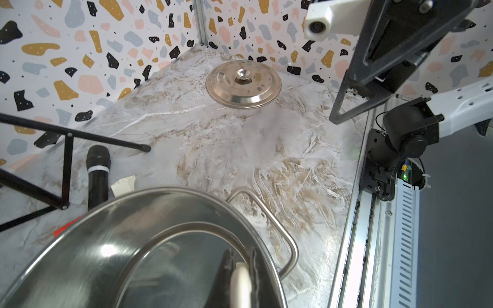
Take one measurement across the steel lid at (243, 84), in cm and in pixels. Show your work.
True size ≈ 26.3 cm
Endpoints: (205, 84), (281, 84)
Size in the image = 281 - 205 = 76 px
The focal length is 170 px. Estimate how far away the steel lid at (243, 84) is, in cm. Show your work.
Distance from the camera = focal length × true size / size in the image = 170 × 26.3 / 76 = 58.8 cm
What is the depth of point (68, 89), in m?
0.46
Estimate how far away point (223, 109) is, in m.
0.54
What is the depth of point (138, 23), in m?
0.54
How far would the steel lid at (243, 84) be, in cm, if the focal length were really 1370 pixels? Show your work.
Distance from the camera = focal length × true size / size in the image = 1370 × 26.3 / 76 = 474.1 cm
